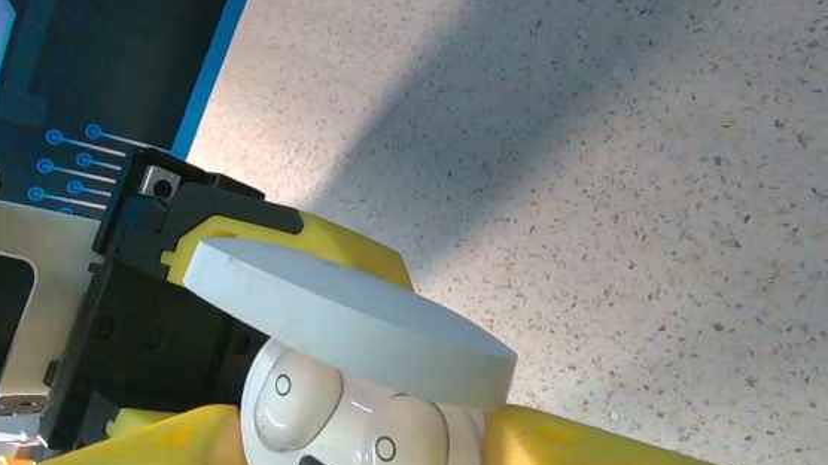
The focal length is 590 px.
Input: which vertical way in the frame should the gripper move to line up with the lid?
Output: up
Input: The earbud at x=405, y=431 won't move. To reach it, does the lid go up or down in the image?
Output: down
